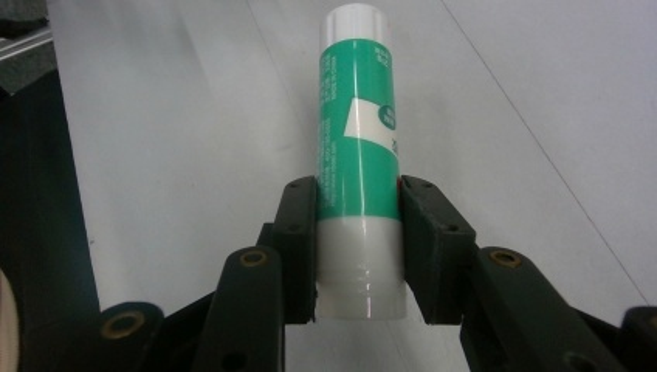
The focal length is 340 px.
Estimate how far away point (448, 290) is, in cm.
6.9
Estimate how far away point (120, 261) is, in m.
0.143
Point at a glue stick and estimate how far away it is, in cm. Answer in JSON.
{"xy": [361, 289], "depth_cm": 7.2}
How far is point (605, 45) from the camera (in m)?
0.157
